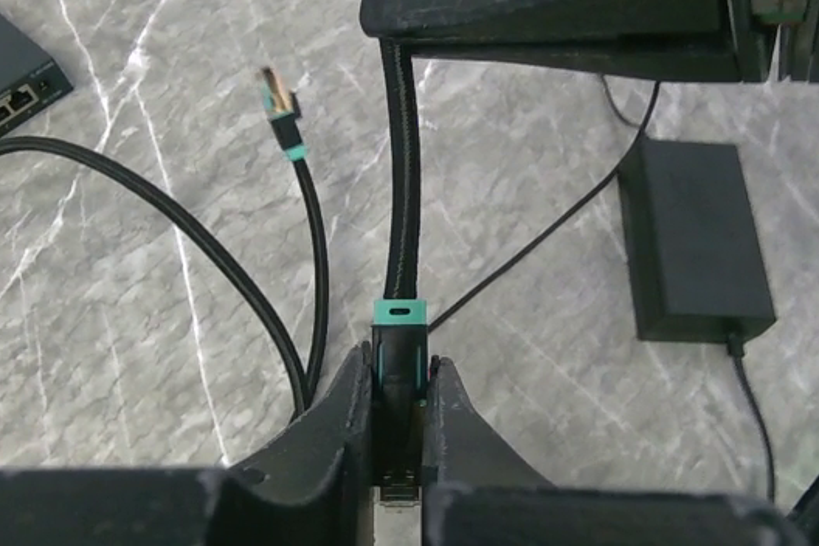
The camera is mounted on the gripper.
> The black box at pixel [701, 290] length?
roughly 10.6 centimeters
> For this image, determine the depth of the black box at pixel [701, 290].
roughly 29.0 centimeters
